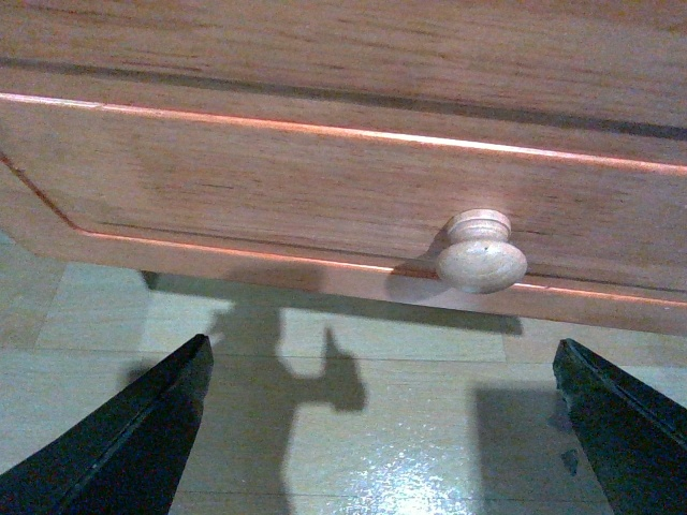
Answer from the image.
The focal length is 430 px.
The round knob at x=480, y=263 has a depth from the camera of 4.6 in.
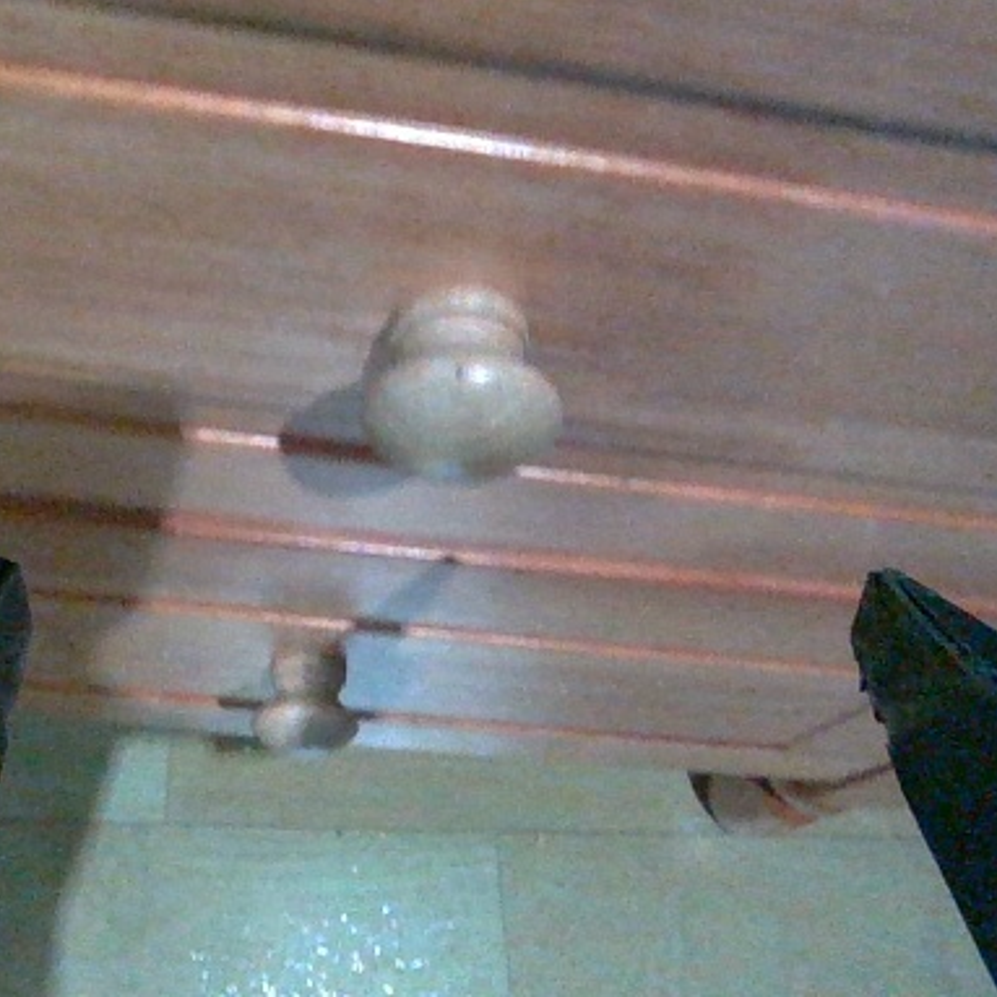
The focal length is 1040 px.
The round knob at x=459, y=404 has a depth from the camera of 4.7 in.
